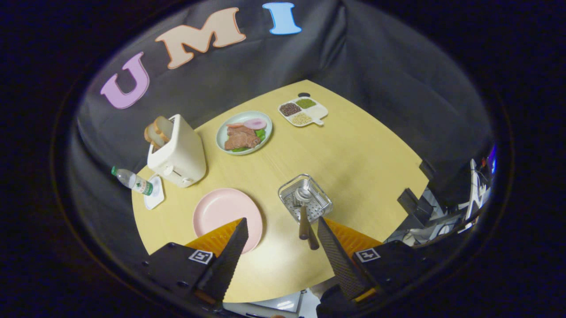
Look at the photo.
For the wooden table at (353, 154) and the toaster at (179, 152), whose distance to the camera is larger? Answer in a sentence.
The wooden table is deeper.
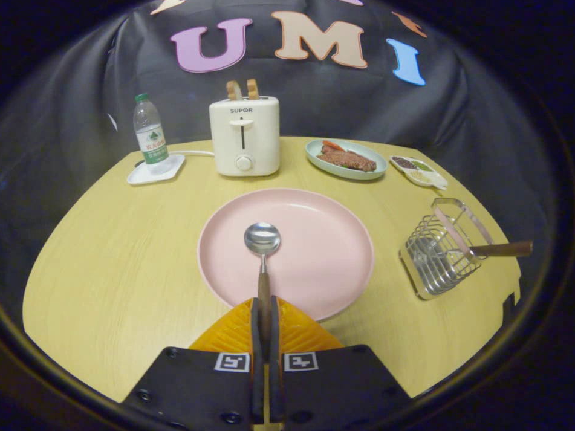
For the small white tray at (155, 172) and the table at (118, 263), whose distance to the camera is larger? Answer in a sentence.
The small white tray is deeper.
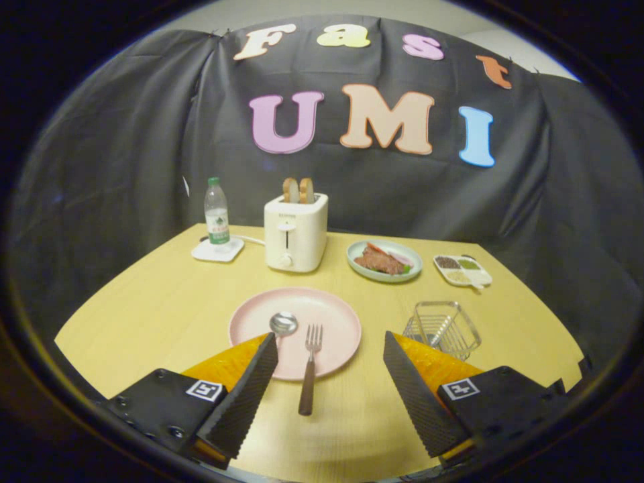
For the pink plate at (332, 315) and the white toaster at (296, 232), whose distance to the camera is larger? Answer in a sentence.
The white toaster is deeper.
